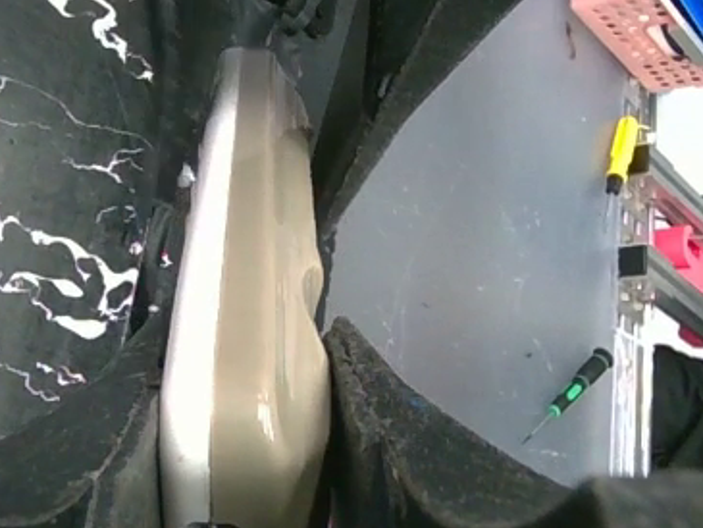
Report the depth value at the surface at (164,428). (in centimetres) roughly 9.8 centimetres
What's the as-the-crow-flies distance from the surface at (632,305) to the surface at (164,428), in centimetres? roughly 78.3 centimetres
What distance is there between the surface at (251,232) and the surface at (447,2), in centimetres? roughly 5.6 centimetres
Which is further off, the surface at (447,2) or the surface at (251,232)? the surface at (447,2)
